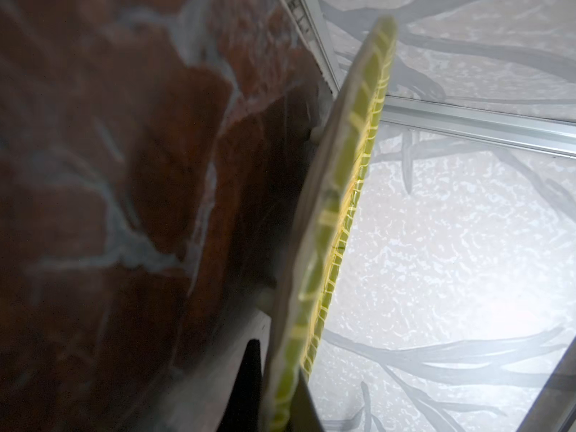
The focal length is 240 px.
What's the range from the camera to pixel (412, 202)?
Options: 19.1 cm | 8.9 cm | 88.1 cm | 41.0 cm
41.0 cm
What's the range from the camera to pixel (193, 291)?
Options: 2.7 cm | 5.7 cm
5.7 cm
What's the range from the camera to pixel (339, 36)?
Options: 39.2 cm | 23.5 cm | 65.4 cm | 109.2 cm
23.5 cm
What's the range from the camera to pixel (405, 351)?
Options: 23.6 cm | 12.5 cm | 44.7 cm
44.7 cm
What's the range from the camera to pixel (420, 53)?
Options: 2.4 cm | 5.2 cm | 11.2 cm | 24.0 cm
24.0 cm
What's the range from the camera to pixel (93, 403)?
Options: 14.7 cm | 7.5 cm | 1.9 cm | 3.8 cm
3.8 cm
